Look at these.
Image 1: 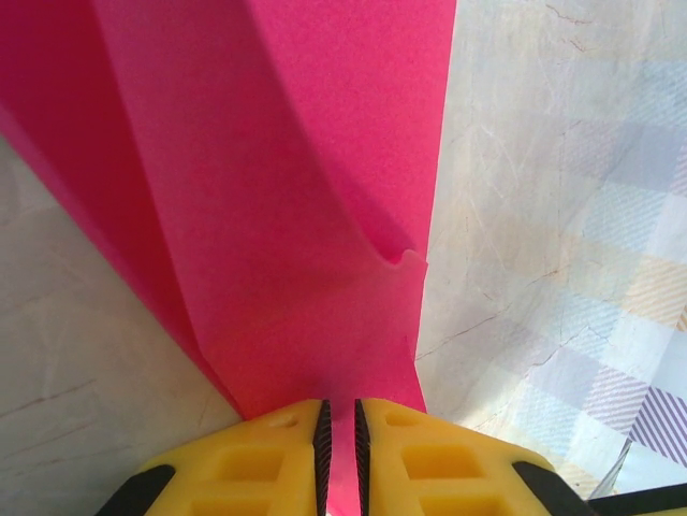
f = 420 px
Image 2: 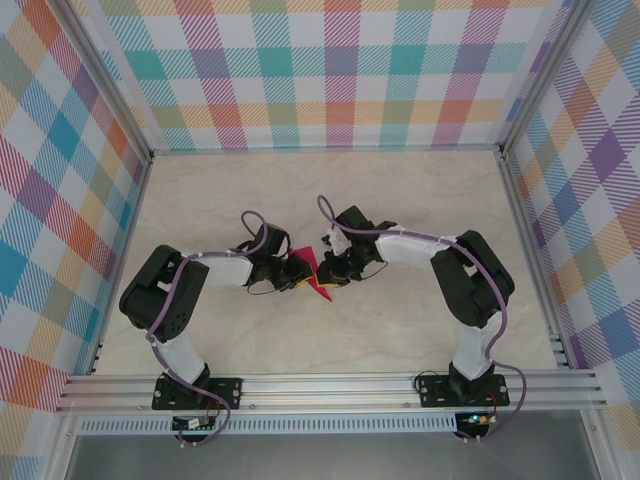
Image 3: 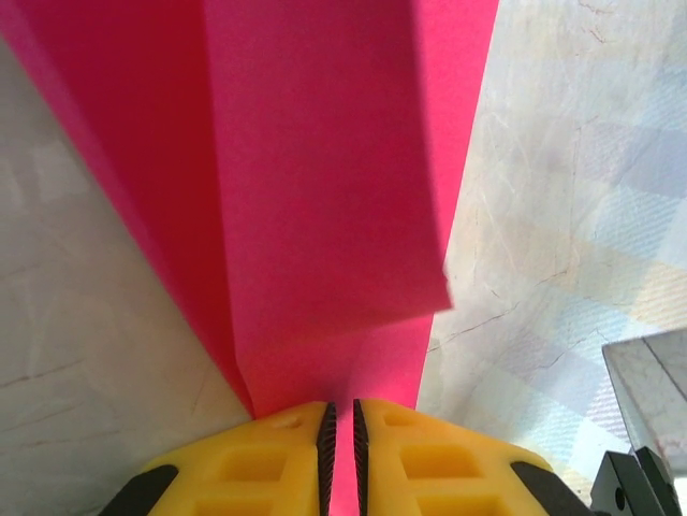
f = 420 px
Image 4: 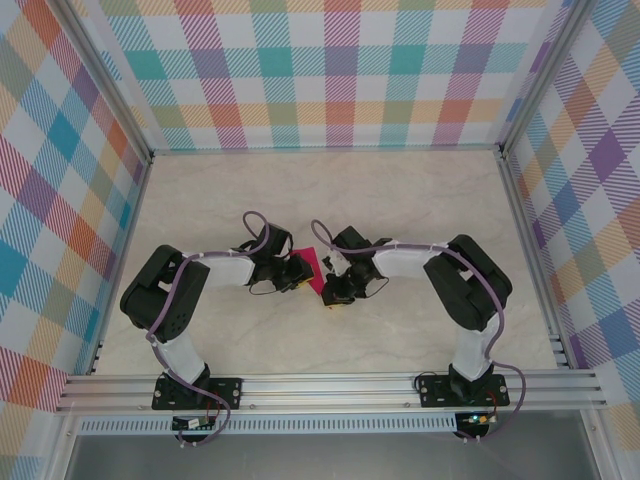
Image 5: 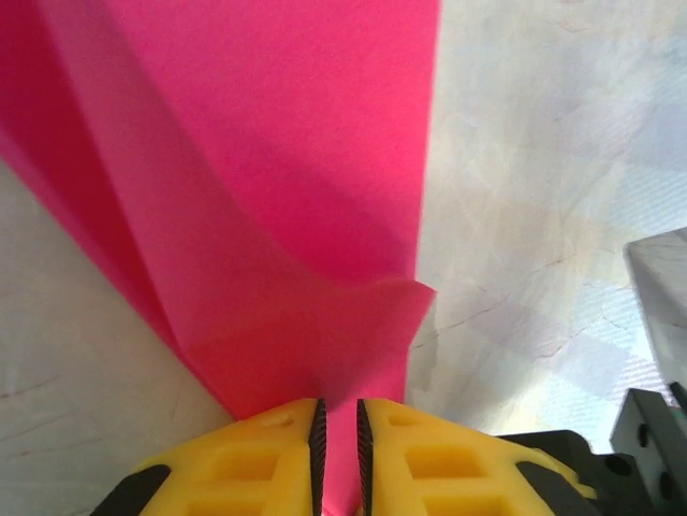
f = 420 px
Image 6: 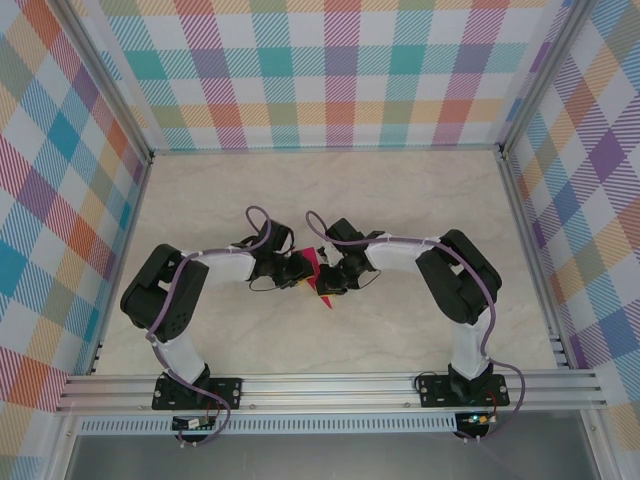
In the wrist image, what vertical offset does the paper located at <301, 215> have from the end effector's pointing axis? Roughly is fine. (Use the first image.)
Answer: 0.05 meters up
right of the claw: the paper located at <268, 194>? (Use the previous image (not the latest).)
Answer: no
